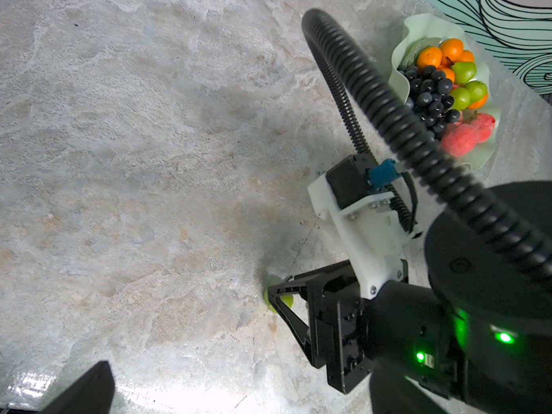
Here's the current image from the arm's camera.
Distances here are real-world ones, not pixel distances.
The spot at pixel (484, 273) and the spot at pixel (538, 102) are 0.868 m apart.
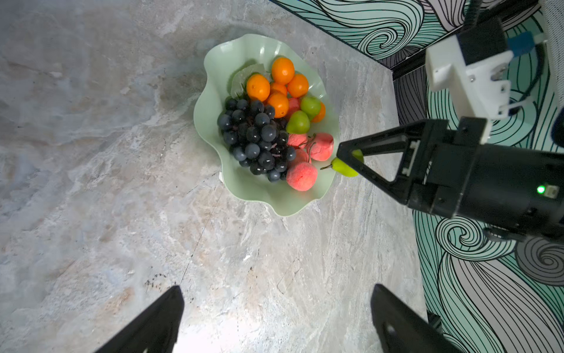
The spot at pixel (413, 71) and the spot at pixel (231, 217) are 0.718 m apart.
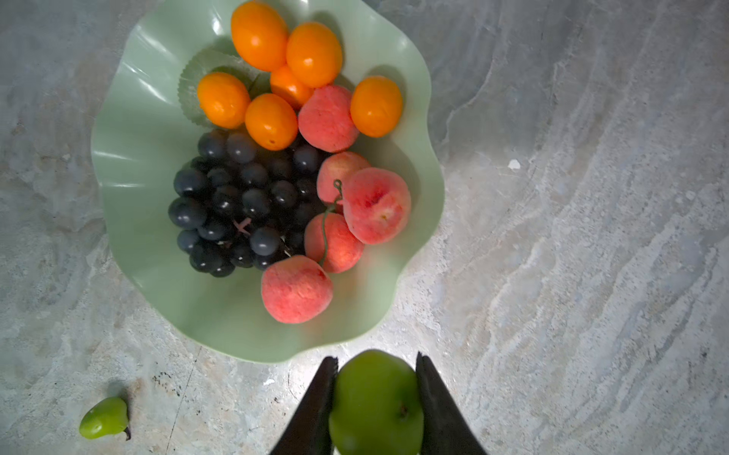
The spot at pixel (169, 395) and the spot at pixel (146, 395) are 0.025 m apart.
